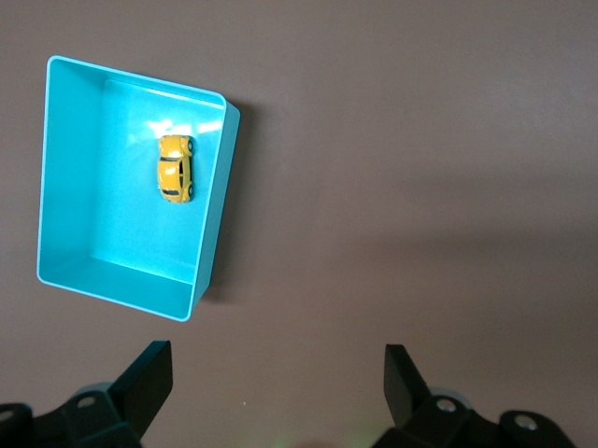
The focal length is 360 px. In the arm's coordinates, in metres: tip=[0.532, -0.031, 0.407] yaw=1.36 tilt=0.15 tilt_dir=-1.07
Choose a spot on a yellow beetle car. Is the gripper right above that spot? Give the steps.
Yellow beetle car: pixel (175, 181)
Spot straight below the gripper: (325, 219)
Gap right in the image ~ -0.224 m
Gap up in the image ~ 0.063 m
Image right, in the arm's axes = (cos(yaw), sin(yaw)) = (cos(1.36), sin(1.36)) = (0.209, 0.978)
Image up, in the arm's axes = (-sin(yaw), cos(yaw)) = (-0.978, 0.209)
Move = gap right * image right + gap up * image up = -0.224 * (0.209, 0.978) + 0.063 * (-0.978, 0.209) = (-0.108, -0.206) m
Target = tip + move = (0.532, -0.031) + (-0.108, -0.206) = (0.424, -0.237) m
Distance to move = sqrt((-0.108)**2 + (-0.206)**2) = 0.233 m
Lined up (within 0.02 m)? 0.233 >= 0.02, so no
